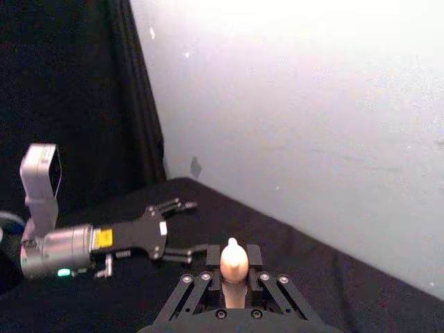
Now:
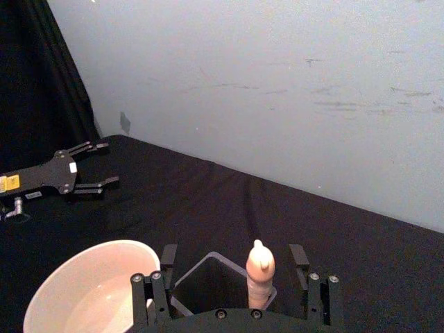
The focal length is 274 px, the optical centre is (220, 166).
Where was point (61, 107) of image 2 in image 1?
[137, 145]
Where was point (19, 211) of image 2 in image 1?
[110, 272]
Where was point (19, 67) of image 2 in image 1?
[108, 107]
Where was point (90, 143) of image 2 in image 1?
[178, 201]
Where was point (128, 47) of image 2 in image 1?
[215, 99]
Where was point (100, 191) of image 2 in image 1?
[189, 260]
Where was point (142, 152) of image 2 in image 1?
[212, 201]
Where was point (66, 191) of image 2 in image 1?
[156, 255]
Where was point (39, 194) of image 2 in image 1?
[129, 254]
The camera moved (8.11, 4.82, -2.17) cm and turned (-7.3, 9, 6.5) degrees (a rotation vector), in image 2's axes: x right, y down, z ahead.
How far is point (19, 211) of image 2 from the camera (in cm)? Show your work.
Match in image 1: (110, 272)
Lens distortion: small
Corrected for the turn = (110, 272) rotated by (7.3, -9, -6.5) degrees = (74, 254)
Disparity in x = 74 - 19 = 55 px
Pixels from centre = 74 - 220 = -146 px
Depth = (focal length · move right - pixels from centre · move ahead) / disparity = (274 · 8.11 - (-146) · (-2.17)) / 55 = (2222.14 - 316.82) / 55 = 1905.32 / 55 = 34.6 cm
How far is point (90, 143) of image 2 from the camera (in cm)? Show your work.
Match in image 1: (178, 201)
Lens distortion: small
Corrected for the turn = (178, 201) rotated by (7.3, -9, -6.5) degrees = (136, 174)
Disparity in x = 136 - 90 = 46 px
Pixels from centre = 136 - 220 = -84 px
Depth = (focal length · move right - pixels from centre · move ahead) / disparity = (274 · 8.11 - (-84) · (-2.17)) / 46 = (2222.14 - 182.28) / 46 = 2039.86 / 46 = 44.3 cm
